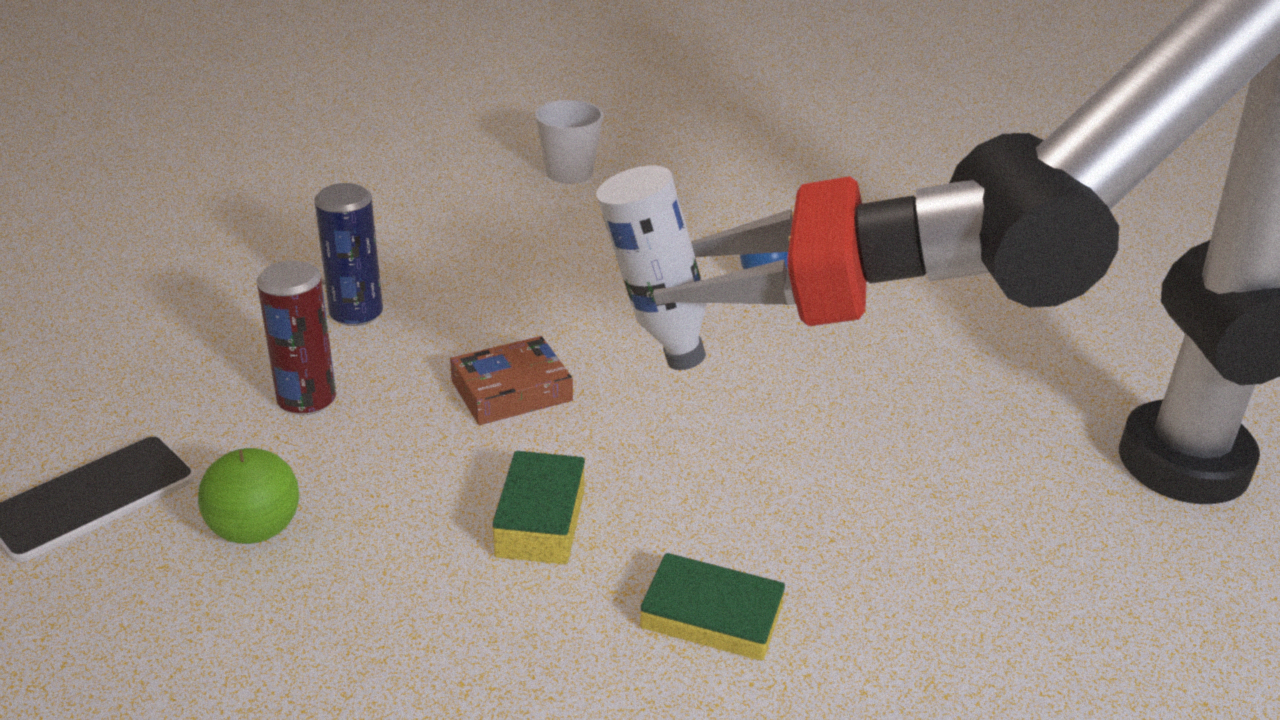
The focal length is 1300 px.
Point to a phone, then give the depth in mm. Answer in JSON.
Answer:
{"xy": [90, 497], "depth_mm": 1049}

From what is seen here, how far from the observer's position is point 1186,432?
108.4 cm

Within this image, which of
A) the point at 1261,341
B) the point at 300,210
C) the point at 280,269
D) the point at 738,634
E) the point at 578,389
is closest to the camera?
the point at 738,634

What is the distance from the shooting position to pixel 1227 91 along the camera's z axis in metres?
0.84

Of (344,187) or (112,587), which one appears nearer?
(112,587)

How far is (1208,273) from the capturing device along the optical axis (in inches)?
40.10

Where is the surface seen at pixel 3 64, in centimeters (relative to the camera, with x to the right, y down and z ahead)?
(-86.8, -40.3, 176.7)

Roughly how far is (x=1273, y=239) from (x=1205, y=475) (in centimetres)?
21.4

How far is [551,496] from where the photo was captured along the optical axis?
40.24 inches

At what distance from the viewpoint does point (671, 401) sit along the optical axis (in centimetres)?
119.0

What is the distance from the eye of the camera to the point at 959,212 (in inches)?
33.45

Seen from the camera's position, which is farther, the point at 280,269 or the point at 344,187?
the point at 344,187

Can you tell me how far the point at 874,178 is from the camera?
61.67 inches

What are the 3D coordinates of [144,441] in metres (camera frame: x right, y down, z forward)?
(-0.424, 0.070, 1.109)

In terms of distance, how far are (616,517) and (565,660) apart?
0.515 ft

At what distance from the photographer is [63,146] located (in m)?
1.57

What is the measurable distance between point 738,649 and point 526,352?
0.38 m

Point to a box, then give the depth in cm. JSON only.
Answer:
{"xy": [511, 380], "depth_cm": 116.2}

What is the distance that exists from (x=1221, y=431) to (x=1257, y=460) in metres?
0.05
